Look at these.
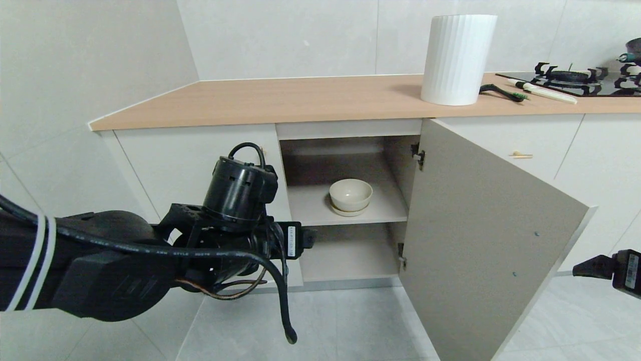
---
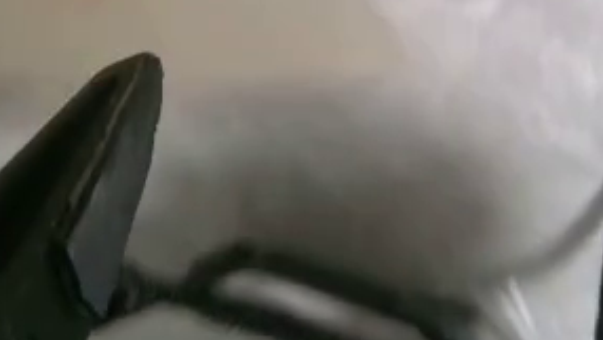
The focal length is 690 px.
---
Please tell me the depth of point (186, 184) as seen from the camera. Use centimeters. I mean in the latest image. 86.1
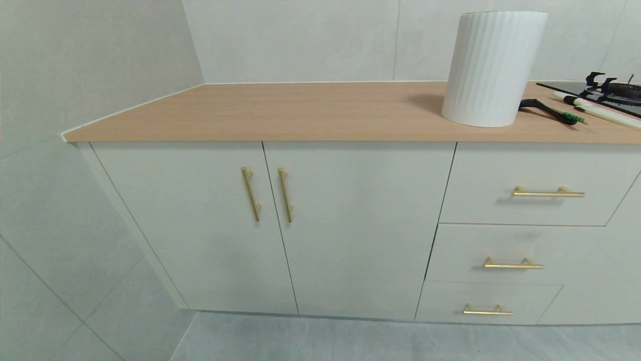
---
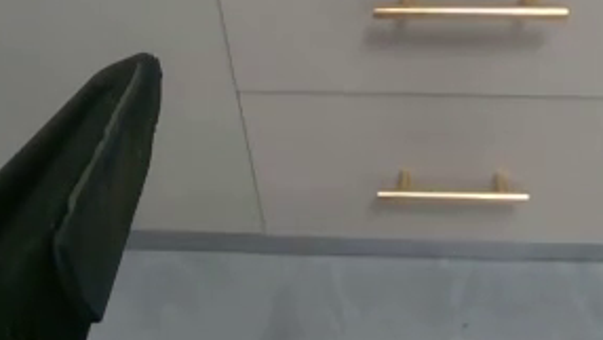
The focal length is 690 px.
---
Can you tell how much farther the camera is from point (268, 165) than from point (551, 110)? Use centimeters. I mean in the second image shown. 10.8
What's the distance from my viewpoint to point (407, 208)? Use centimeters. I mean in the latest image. 73.7
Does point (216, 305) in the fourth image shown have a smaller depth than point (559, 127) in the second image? Nope
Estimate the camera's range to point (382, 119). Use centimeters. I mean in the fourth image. 64.1
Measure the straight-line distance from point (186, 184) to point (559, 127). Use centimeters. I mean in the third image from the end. 44.2
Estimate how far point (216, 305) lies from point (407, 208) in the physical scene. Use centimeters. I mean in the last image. 26.6
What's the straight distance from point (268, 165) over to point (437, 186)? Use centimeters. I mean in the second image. 19.9
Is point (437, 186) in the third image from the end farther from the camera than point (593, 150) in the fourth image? Yep
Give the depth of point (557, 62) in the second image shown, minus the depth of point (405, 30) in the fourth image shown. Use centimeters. 14.8
